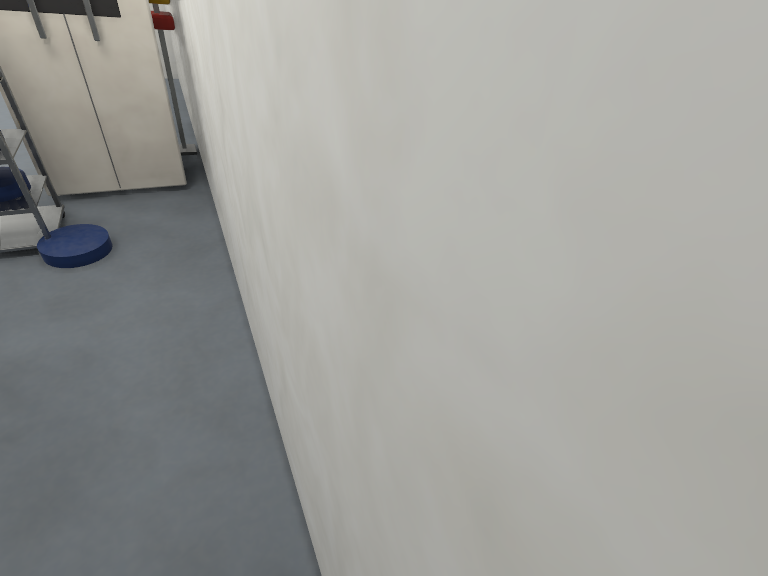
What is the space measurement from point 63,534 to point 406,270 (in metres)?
2.094

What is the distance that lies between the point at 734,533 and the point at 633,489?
0.154 ft

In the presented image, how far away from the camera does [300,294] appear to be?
37.47 inches

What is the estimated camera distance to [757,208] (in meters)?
0.151

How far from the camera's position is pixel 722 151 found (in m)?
0.157

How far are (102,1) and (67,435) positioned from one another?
9.612 feet

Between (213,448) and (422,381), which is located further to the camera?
(213,448)

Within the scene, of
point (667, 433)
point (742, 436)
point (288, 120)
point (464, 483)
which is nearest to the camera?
point (742, 436)

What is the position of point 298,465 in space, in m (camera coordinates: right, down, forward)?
(-0.351, 0.728, 1.652)

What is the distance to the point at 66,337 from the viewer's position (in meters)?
2.417

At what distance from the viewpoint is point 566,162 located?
22.2cm

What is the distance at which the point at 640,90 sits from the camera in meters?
0.180

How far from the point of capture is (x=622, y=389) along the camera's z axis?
0.217 m

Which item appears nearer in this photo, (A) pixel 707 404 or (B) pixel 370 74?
(A) pixel 707 404

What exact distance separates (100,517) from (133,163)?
9.755 ft

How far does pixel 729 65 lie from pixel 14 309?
135.09 inches

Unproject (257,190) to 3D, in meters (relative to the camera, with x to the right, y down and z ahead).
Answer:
(-0.392, -0.302, 1.249)

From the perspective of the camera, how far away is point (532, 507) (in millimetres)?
307

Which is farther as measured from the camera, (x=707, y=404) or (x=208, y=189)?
(x=208, y=189)

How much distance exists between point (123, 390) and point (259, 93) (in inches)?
77.28

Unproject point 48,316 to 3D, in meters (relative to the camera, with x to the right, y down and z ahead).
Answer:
(-2.103, 0.179, 2.524)

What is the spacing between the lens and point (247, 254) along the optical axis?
1903 mm

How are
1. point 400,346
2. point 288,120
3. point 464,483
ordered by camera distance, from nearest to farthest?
point 464,483 → point 400,346 → point 288,120
